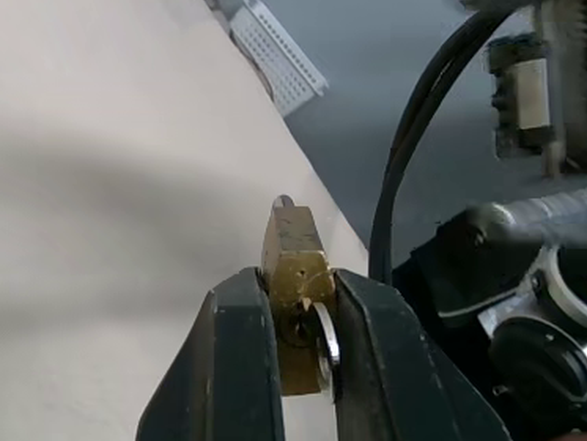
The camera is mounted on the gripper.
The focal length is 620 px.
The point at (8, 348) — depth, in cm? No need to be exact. 20 centimetres
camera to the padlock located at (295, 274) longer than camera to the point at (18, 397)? No
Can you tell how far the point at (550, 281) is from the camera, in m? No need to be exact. 0.36 metres
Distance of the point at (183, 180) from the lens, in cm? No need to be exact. 38 centimetres
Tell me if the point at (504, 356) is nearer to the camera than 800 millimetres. Yes
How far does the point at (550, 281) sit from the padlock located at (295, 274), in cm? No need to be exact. 30 centimetres
